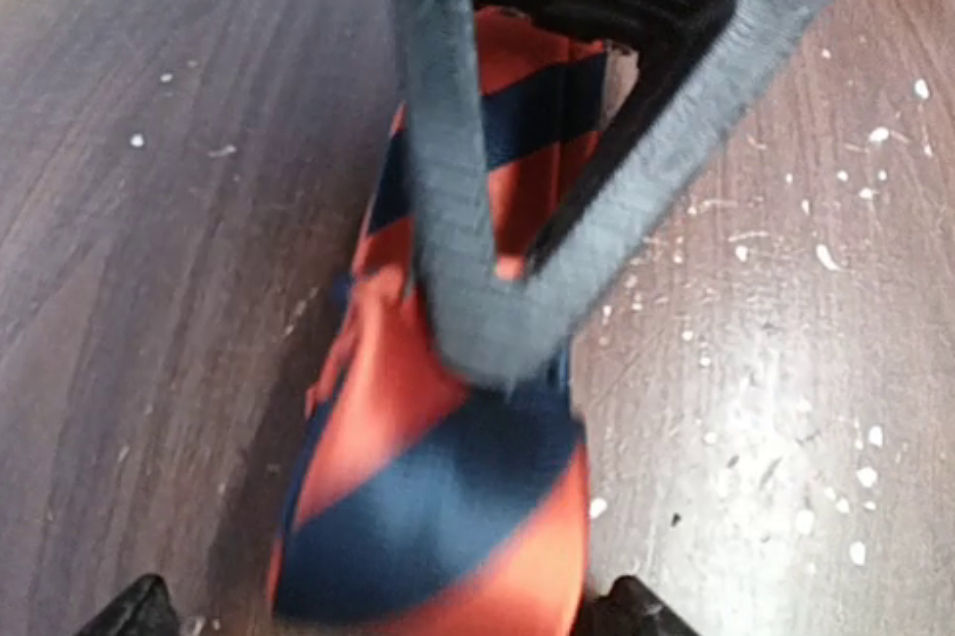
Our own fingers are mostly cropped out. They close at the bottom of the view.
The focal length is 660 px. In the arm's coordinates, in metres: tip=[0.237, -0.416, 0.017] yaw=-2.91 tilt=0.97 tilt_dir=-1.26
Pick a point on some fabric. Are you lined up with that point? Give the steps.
Fabric: pixel (431, 535)
Where the gripper would land if lowered vertically: (387, 617)
Offset right in the image ≈ 0.008 m
Offset up in the image ≈ 0.009 m
Image right, in the arm's axes = (cos(yaw), sin(yaw)) = (cos(-2.91), sin(-2.91)) = (-0.973, -0.230)
Image up, in the arm's axes = (-sin(yaw), cos(yaw)) = (0.230, -0.973)
Move = offset right * image right + offset up * image up = 0.008 * (-0.973, -0.230) + 0.009 * (0.230, -0.973) = (-0.006, -0.011) m
Goal = tip + move = (0.237, -0.416) + (-0.006, -0.011) = (0.231, -0.427) m
Length of the move = sqrt((-0.006)^2 + (-0.011)^2) = 0.013 m
Lined up (within 0.02 m)? 0.013 < 0.02, so yes
